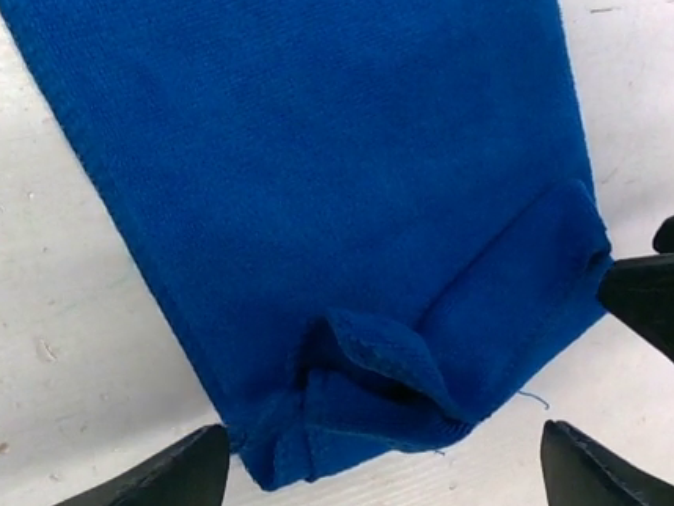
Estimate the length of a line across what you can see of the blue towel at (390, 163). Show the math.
True size ~ 15.1 cm
Opposite edges: (115, 220), (580, 125)
Size in the image = sqrt((580 - 115)**2 + (220 - 125)**2) = 475 px
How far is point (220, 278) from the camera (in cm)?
17.3
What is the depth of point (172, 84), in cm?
15.2
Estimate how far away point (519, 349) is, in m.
0.211
